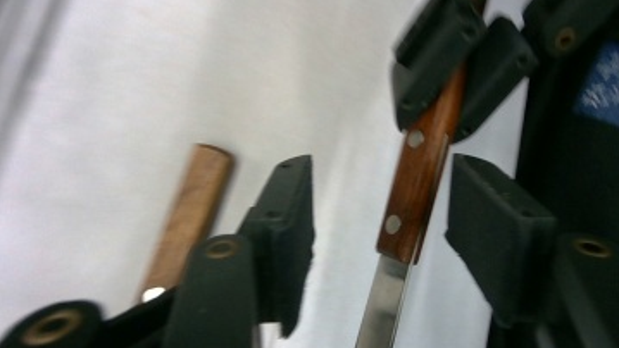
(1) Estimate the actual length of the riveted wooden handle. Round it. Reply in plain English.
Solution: My estimate is 2 inches.
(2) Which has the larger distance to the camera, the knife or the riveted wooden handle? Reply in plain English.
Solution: The knife is deeper.
